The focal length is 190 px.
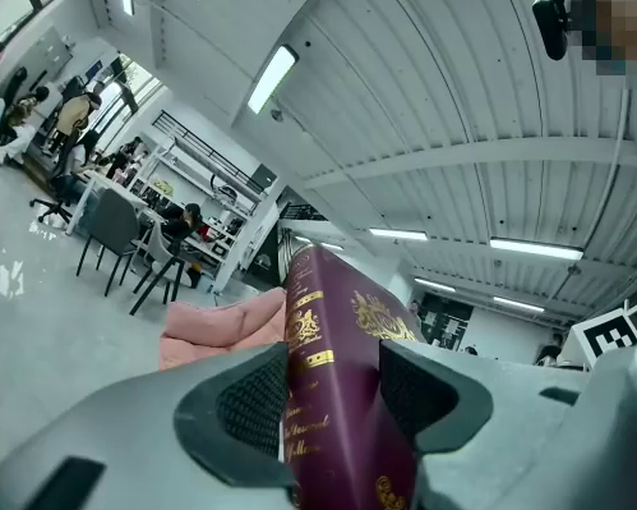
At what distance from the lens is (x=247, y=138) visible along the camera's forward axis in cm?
339.1

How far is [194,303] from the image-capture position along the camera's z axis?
2.361m

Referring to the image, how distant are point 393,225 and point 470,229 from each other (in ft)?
5.351

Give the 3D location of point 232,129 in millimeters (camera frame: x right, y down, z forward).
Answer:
(-1695, -2402, 3209)

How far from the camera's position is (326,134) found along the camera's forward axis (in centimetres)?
251.6

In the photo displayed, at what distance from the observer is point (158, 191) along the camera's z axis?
244.2 cm

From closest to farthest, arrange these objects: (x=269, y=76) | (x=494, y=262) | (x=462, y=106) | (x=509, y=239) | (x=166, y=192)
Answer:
(x=462, y=106) → (x=269, y=76) → (x=509, y=239) → (x=166, y=192) → (x=494, y=262)

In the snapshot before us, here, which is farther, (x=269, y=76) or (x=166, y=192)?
(x=166, y=192)

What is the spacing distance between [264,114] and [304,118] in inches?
30.43

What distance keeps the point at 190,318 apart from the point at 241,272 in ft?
16.455

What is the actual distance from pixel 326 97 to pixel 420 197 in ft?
6.432

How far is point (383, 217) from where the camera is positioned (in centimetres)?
391.0

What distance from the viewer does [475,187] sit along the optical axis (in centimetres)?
187.5

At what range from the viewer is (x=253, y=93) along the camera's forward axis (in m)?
1.846

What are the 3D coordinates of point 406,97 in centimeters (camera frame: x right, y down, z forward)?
(81.9, -150.8, 141.5)

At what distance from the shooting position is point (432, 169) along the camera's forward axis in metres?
2.060

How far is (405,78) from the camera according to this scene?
1.240 metres

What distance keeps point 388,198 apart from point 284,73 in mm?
2507

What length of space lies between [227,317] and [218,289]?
284.4 centimetres

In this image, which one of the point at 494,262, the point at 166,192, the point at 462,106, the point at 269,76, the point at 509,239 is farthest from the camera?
the point at 494,262

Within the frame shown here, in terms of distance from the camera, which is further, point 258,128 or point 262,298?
point 258,128

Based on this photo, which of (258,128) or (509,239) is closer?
(509,239)

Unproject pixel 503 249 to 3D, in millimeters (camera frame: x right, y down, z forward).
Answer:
(3070, -62, 2417)
